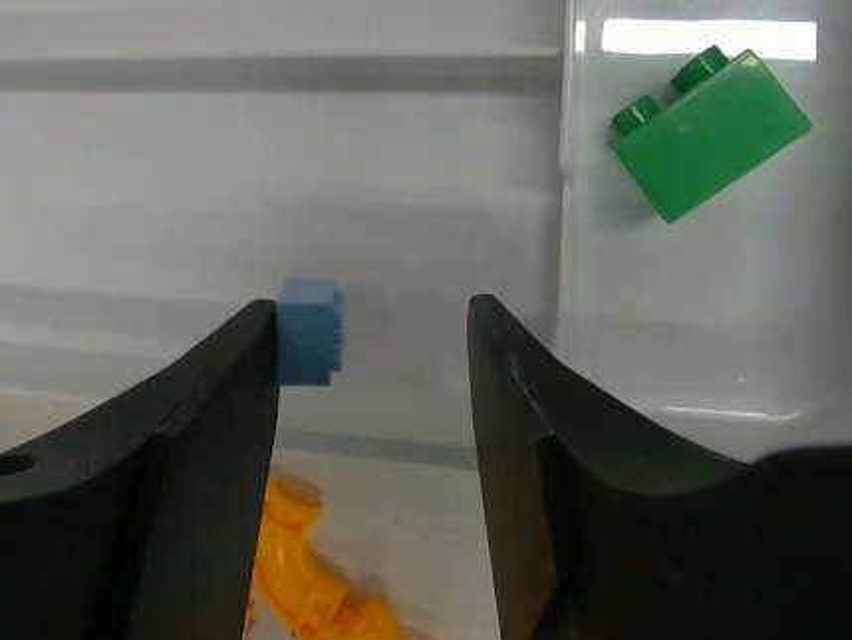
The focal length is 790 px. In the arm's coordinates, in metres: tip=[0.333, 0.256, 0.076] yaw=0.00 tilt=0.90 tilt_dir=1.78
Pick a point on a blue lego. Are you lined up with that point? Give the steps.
Blue lego: pixel (310, 305)
Going straight down, the gripper lands at: (429, 290)
Offset right in the image ≈ -0.010 m
Offset up in the image ≈ 0.002 m
Image right, in the arm's axes = (cos(yaw), sin(yaw)) = (cos(0.00), sin(0.00)) = (1.000, 0.000)
Image up, in the arm's axes = (-sin(yaw), cos(yaw)) = (0.000, 1.000)
Move = offset right × image right + offset up × image up = -0.010 × (1.000, 0.000) + 0.002 × (0.000, 1.000) = (-0.010, 0.002) m
Target = tip + move = (0.333, 0.256) + (-0.010, 0.002) = (0.323, 0.258) m
Length of the move = √((-0.010)² + 0.002²) = 0.010 m
Lined up (within 0.02 m)? 0.010 < 0.02, so yes
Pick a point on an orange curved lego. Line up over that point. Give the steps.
Orange curved lego: pixel (350, 629)
Going straight down, the gripper lands at: (429, 290)
Offset right in the image ≈ -0.021 m
Offset up in the image ≈ -0.086 m
Image right, in the arm's axes = (cos(yaw), sin(yaw)) = (cos(0.00), sin(0.00)) = (1.000, 0.000)
Image up, in the arm's axes = (-sin(yaw), cos(yaw)) = (0.000, 1.000)
Move = offset right × image right + offset up × image up = -0.021 × (1.000, 0.000) + (-0.086) × (0.000, 1.000) = (-0.021, -0.086) m
Target = tip + move = (0.333, 0.256) + (-0.021, -0.086) = (0.312, 0.170) m
Length of the move = √((-0.021)² + (-0.086)²) = 0.089 m
Lined up before the move (within 0.02 m)? 0.089 ≥ 0.02, so no
